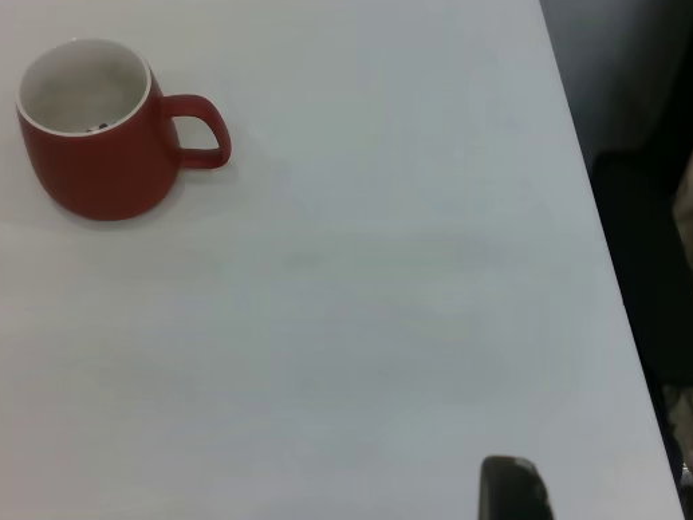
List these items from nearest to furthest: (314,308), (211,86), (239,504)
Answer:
1. (239,504)
2. (314,308)
3. (211,86)

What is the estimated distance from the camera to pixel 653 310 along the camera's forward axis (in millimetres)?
703

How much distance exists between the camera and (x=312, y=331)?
0.479 metres

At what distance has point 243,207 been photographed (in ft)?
1.714

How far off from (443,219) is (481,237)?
2.7 cm

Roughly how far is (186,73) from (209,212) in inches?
4.67

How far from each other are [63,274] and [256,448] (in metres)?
0.162

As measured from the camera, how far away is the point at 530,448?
44.6 centimetres

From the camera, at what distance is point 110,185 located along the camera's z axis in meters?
0.477

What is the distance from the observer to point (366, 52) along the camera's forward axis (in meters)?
0.592

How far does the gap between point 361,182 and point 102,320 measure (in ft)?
0.603

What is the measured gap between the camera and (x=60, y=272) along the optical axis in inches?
19.51

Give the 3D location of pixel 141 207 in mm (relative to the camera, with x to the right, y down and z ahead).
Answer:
(-127, -33, 507)

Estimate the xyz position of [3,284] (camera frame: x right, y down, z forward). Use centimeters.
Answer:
(-20.4, 1.5, 49.0)

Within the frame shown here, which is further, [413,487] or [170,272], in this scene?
[170,272]

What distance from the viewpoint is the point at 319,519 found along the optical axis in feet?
1.392

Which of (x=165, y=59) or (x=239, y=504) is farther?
(x=165, y=59)

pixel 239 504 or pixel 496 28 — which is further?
pixel 496 28

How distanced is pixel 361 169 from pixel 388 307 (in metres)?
0.103

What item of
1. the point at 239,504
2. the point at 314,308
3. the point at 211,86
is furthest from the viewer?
the point at 211,86

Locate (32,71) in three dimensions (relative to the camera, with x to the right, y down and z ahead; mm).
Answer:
(-180, -108, 478)

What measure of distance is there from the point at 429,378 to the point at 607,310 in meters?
0.119

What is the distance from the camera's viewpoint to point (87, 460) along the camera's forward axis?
1.437 ft
